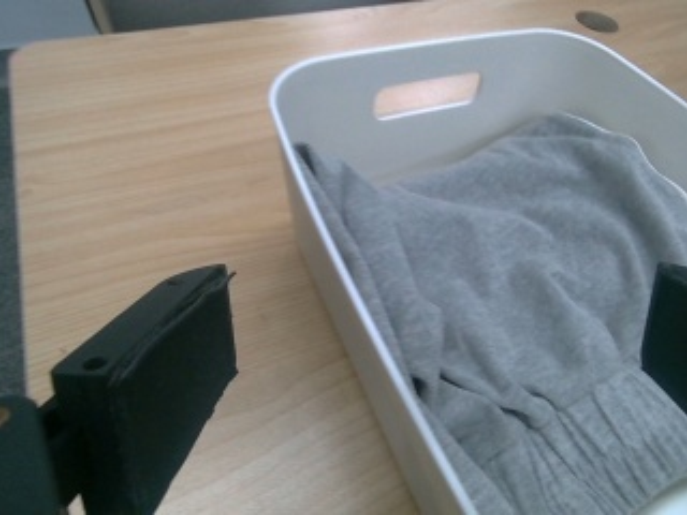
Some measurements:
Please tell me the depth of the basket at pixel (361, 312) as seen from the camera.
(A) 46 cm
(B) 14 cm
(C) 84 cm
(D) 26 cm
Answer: B
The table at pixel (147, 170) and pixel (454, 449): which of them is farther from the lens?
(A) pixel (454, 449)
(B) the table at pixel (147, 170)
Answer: B
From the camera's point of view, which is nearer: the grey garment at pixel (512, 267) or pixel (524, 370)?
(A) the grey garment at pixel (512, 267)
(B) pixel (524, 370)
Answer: B
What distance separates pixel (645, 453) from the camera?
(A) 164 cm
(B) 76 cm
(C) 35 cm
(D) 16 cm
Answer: D
